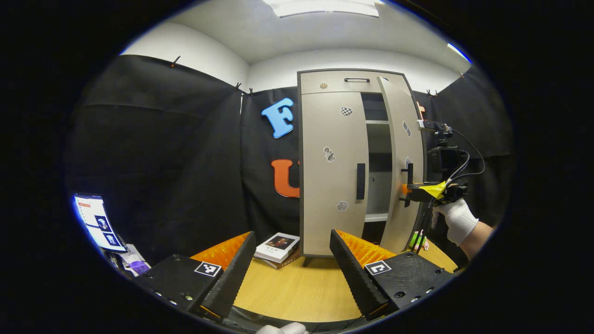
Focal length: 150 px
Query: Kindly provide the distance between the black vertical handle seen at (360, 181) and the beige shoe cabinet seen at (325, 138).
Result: ~21.7 centimetres
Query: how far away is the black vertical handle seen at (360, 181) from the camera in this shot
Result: ~49.0 centimetres
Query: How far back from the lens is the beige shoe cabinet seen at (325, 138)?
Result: ~52.7 centimetres
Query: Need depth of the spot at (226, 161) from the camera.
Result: ~92.3 centimetres
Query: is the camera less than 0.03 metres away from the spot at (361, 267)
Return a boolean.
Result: false
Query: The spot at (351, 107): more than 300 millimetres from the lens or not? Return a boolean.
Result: true
